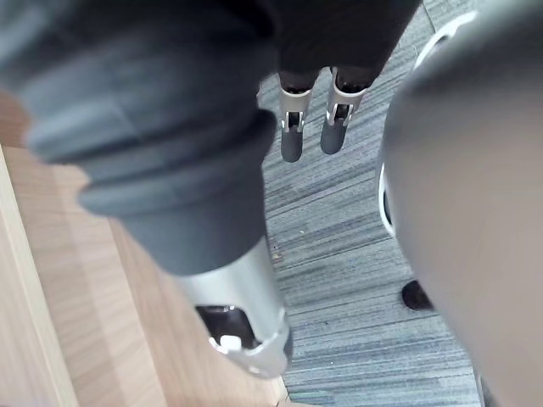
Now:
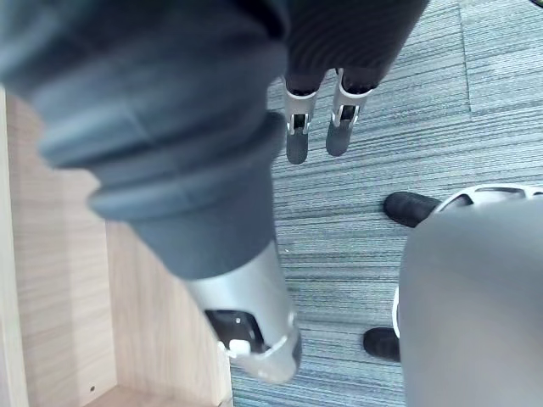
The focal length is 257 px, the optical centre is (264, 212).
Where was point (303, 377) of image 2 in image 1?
[353, 354]
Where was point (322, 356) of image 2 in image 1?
[367, 326]
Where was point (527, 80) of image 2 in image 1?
[484, 2]
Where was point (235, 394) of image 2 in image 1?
[290, 391]
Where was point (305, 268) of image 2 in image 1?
[325, 243]
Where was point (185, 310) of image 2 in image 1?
hidden
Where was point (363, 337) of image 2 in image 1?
[401, 295]
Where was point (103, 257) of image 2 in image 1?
[126, 289]
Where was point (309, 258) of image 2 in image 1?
[326, 232]
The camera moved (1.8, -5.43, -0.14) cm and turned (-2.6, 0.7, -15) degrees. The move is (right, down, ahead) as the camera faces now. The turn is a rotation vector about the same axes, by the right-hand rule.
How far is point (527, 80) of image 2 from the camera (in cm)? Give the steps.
In image 1: (484, 2)
Lens distortion: too large to triangulate
Estimated depth: about 45.5 cm
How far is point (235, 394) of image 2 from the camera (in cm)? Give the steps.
In image 1: (290, 391)
Lens distortion: small
Corrected for the turn = (290, 391) rotated by (2.6, -0.7, 15) degrees = (242, 374)
Parallax in y = 374 - 394 = -20 px
Pixels from centre = 374 - 212 = 162 px
Depth = (focal length * move down - pixels from centre * move ahead) / parallax = (257 * (-5.43) - 162 * (-0.14)) / (-20) = (-1395.51 - (-22.68)) / (-20) = -1372.83 / (-20) = 68.6 cm
